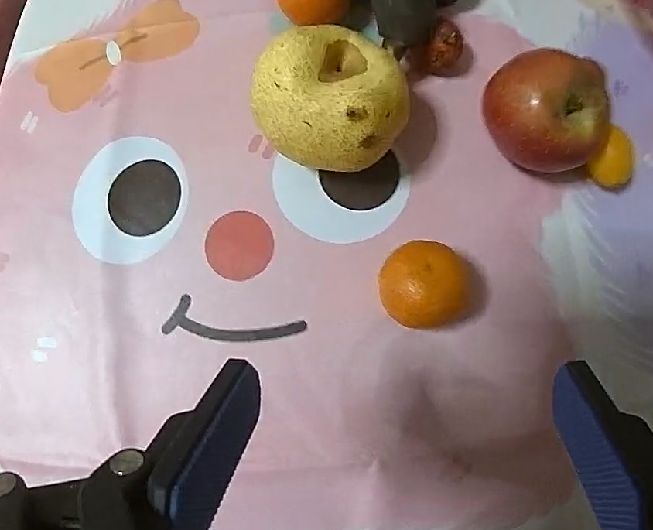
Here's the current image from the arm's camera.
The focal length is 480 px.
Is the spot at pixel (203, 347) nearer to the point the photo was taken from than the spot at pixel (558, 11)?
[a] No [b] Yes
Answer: b
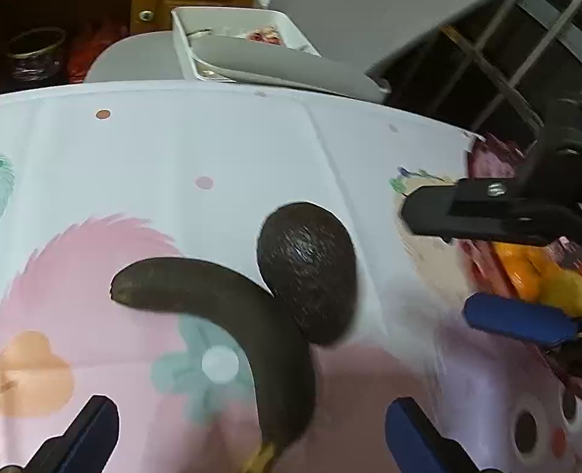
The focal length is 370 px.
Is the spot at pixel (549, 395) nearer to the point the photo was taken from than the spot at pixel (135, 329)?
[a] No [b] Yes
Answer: a
